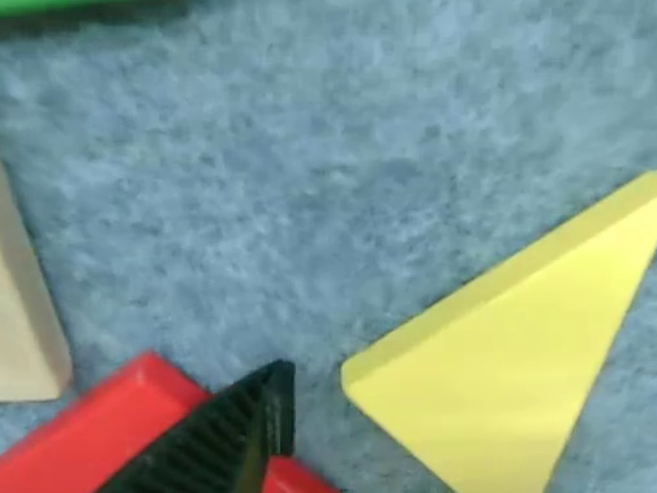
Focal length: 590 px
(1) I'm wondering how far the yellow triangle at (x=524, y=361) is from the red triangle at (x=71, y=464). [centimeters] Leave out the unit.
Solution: 9.4
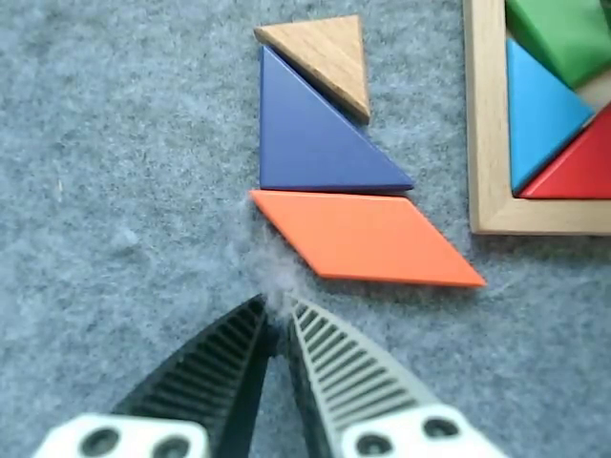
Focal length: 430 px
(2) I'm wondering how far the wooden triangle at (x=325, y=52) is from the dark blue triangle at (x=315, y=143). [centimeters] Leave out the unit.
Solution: 2.9
